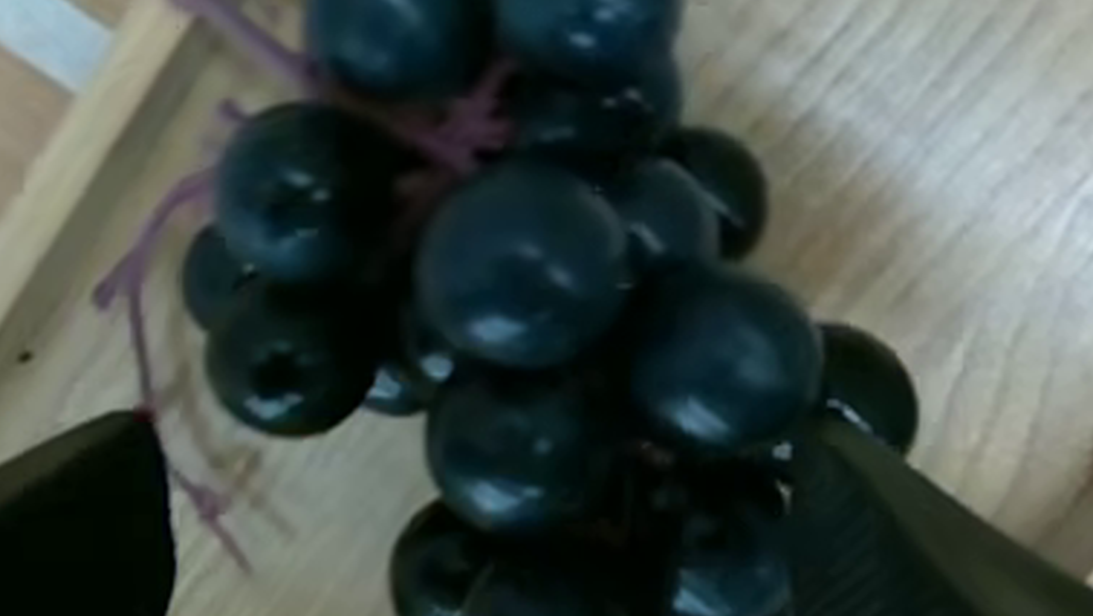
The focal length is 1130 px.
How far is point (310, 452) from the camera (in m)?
0.171
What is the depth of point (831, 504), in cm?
10.3
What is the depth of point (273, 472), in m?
0.172
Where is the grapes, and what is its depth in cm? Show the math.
Pixel: (542, 322)
Edges: (454, 350), (591, 189)
Size in pixels = sqrt((591 - 454)^2 + (350 - 189)^2) = 211 px
True size ≈ 2.1 cm
Distance = focal length * true size / size in pixels = 1130 * 2.1 / 211 = 11.2 cm
